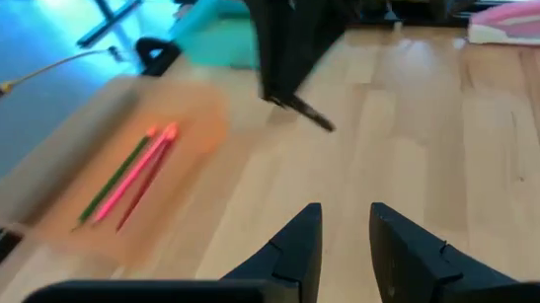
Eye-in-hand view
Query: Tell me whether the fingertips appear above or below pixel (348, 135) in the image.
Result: Below
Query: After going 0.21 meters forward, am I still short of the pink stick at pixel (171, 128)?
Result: Yes
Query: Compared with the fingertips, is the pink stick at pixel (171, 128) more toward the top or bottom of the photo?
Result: Top
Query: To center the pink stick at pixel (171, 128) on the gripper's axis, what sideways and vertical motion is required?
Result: 0.232 meters left / 0.054 meters down
